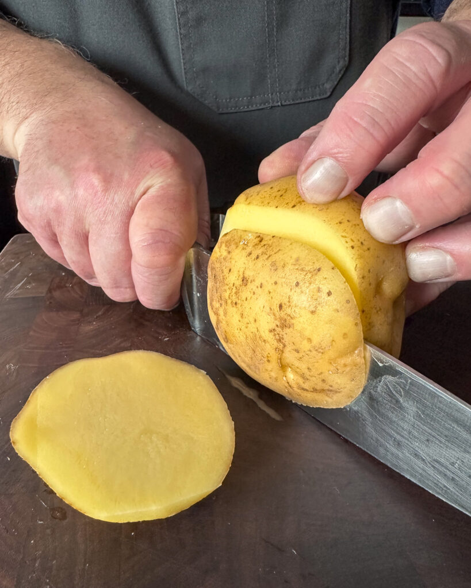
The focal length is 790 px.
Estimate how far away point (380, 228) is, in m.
0.27
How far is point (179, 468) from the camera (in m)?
0.29
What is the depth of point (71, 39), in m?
0.43
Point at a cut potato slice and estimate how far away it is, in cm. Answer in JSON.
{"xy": [127, 436], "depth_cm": 29.8}
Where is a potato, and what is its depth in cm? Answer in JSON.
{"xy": [303, 293], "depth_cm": 26.9}
